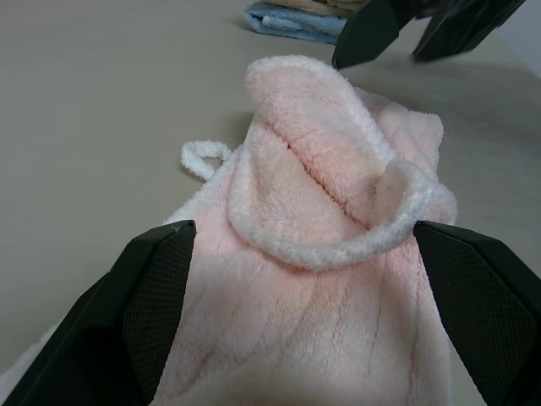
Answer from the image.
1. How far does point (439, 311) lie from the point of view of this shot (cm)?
9 cm
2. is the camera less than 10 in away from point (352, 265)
yes
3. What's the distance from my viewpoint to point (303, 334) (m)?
0.10 m
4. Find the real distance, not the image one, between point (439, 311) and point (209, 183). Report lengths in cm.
11 cm
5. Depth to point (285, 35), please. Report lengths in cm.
40 cm
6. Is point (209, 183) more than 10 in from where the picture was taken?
no
